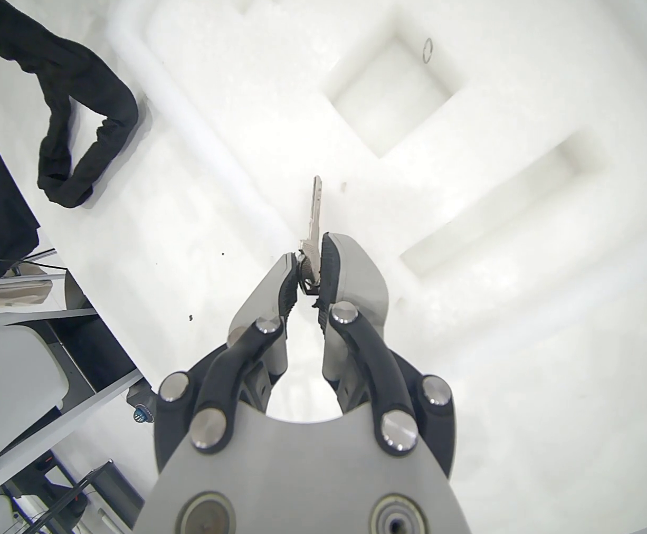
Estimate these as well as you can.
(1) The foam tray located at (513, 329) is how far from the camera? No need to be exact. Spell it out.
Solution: thirteen centimetres
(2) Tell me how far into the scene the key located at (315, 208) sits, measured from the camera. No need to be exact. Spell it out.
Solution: fourteen centimetres
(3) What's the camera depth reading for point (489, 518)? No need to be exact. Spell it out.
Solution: twenty-one centimetres
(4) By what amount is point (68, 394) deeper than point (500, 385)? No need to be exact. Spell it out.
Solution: twenty-three centimetres
